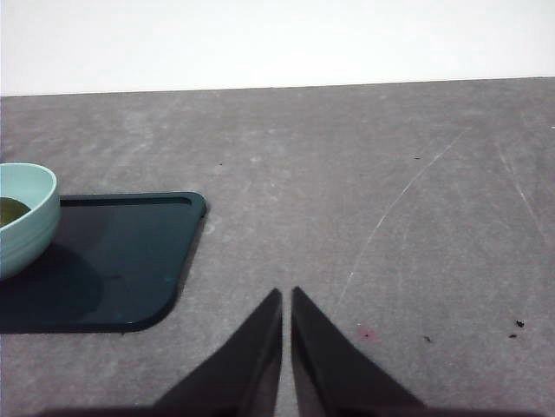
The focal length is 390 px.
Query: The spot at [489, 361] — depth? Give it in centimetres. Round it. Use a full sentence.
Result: The distance from the camera to the spot at [489, 361] is 23 cm.
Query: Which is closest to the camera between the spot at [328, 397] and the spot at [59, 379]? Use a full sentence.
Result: Between the spot at [328, 397] and the spot at [59, 379], the lens is nearest to the spot at [328, 397].
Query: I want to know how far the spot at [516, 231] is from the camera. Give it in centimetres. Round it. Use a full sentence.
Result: The depth of the spot at [516, 231] is 33 cm.
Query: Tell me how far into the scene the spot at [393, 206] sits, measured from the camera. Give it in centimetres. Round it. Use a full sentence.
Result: The spot at [393, 206] lies at roughly 37 cm from the camera.
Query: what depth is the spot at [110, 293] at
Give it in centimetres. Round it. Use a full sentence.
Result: The range from the camera to the spot at [110, 293] is 29 cm.
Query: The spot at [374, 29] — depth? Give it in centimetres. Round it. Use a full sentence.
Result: The spot at [374, 29] sits 64 cm from the camera.
